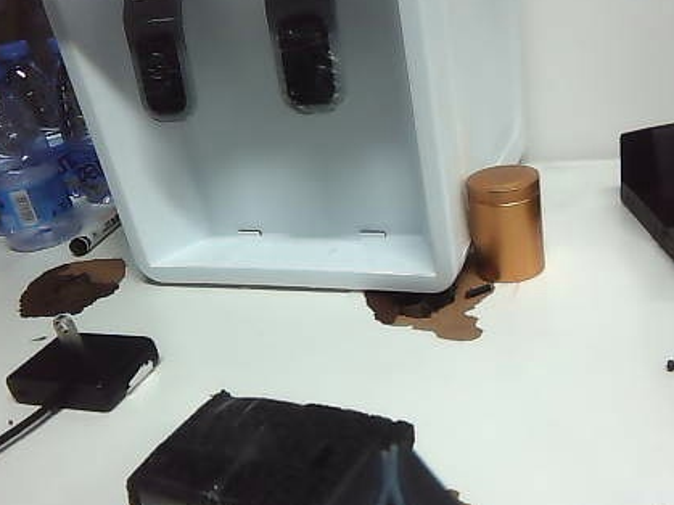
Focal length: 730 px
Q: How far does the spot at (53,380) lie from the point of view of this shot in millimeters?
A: about 425 millimeters
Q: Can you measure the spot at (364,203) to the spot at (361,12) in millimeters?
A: about 136 millimeters
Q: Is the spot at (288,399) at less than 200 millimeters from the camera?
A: no
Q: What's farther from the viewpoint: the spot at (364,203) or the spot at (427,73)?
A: the spot at (364,203)
